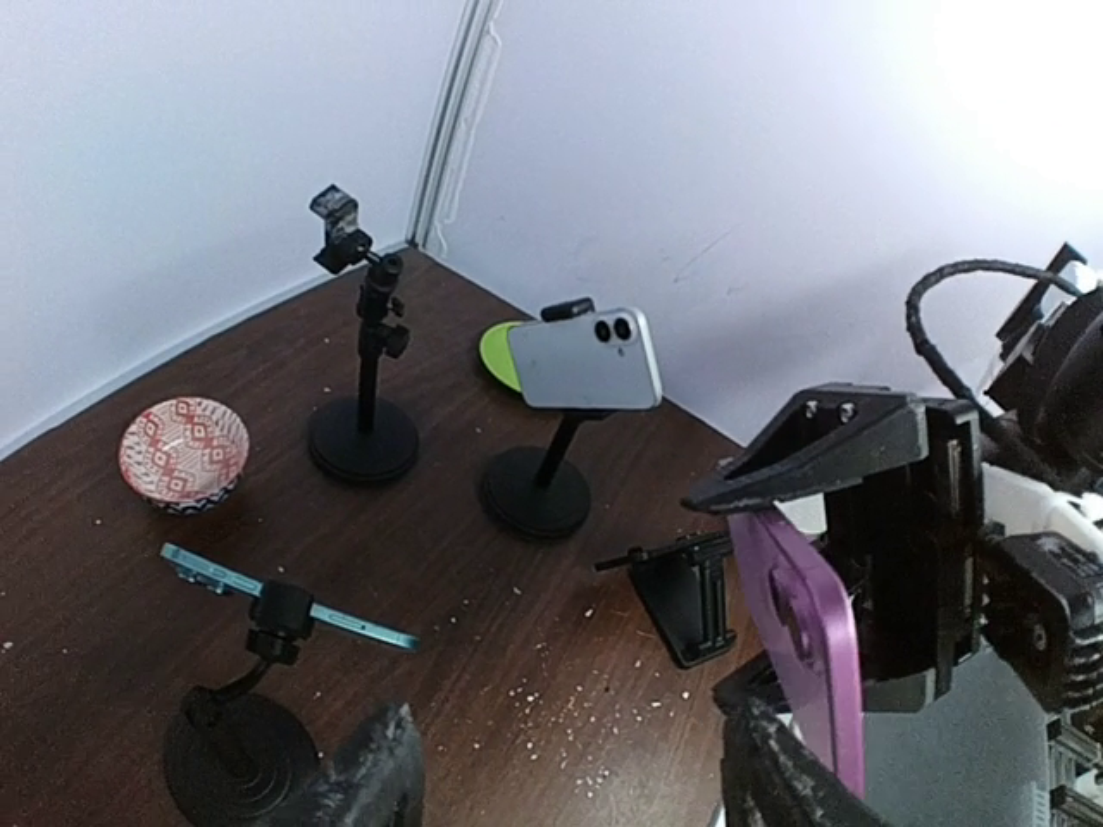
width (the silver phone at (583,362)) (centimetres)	6.7
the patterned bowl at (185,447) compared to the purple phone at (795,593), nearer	purple phone
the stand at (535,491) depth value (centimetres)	57.2
